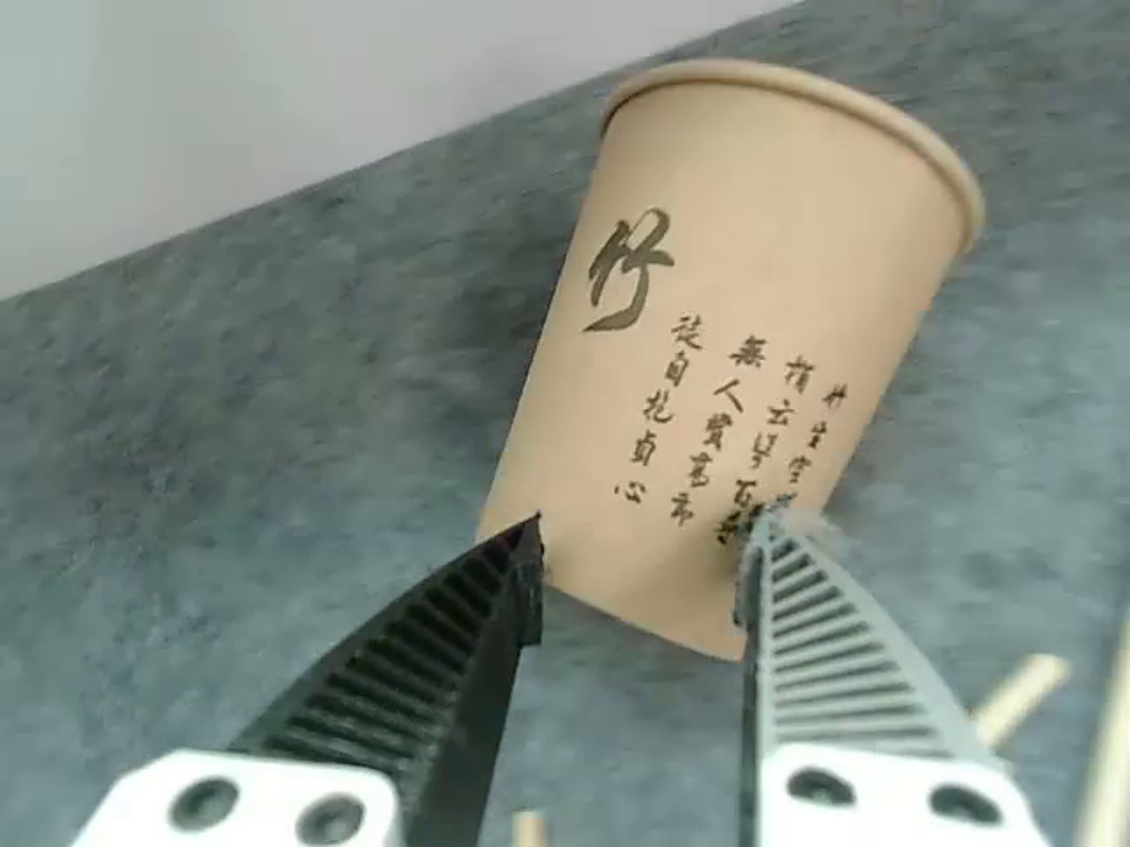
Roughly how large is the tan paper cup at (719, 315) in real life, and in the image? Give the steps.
Real size ~ 9.1 cm
Endpoints: (578, 597), (836, 82)
Size in pixels = sqrt((836 - 578)**2 + (597 - 82)**2) = 576 px
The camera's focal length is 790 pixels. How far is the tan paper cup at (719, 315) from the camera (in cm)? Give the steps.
Distance = focal length * real size / size in pixels = 790 * 9.1 / 576 = 12.5 cm
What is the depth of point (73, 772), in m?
0.181
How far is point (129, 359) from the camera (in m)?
0.224
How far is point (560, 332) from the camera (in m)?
0.145
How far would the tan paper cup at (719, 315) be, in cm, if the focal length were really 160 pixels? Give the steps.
Distance = focal length * real size / size in pixels = 160 * 9.1 / 576 = 2.5 cm
